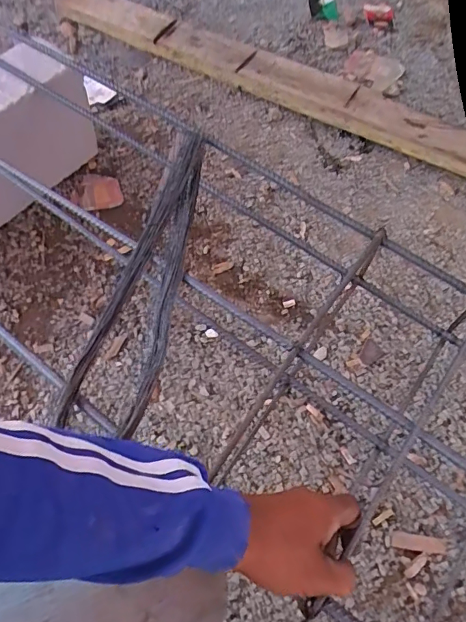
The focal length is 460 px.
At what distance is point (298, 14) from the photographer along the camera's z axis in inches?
48.47

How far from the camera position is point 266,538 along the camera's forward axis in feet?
1.085

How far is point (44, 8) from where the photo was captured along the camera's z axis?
1.101m

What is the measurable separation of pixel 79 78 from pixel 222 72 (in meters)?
0.379

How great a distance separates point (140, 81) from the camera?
1.026m

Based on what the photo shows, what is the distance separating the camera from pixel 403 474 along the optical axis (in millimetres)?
656

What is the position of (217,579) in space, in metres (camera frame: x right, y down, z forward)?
(-0.013, 0.225, 0.394)

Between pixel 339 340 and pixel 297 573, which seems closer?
pixel 297 573

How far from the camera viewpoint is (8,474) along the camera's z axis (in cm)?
24.7

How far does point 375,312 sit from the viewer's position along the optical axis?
2.548ft

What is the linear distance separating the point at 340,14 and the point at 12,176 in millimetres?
1038

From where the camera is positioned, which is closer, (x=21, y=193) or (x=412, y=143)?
(x=21, y=193)

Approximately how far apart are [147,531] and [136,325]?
1.543ft

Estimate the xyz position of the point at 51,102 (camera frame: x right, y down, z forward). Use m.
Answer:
(-0.251, -0.288, 0.634)

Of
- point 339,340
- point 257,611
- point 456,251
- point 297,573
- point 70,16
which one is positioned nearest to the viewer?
point 297,573

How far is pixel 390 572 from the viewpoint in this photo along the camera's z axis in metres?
0.598

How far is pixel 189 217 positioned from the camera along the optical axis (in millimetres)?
513

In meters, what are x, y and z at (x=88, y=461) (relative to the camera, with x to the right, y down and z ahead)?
(-0.088, 0.091, 0.285)

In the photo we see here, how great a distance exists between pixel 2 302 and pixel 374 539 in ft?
2.105

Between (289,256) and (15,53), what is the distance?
54.3 cm

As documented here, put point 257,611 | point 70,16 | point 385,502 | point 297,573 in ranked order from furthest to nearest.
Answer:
point 70,16 → point 385,502 → point 257,611 → point 297,573

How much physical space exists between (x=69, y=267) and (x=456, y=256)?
0.690 m

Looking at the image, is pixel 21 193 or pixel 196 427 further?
pixel 21 193
